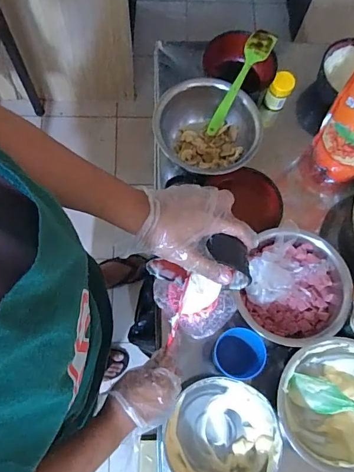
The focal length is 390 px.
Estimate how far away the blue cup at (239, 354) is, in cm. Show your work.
Edges: (212, 354), (267, 354)
Real span ≈ 9.0 cm
Span in the image = 267 - 212 = 55 px
Depth = focal length * real span / span in the image = 390 * 9.0 / 55 = 63.8 cm
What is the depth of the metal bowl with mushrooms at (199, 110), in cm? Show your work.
Edges: (152, 126), (261, 126)
Real span ≈ 20.5 cm
Span in the image = 261 - 152 = 109 px
Depth = focal length * real span / span in the image = 390 * 20.5 / 109 = 73.3 cm
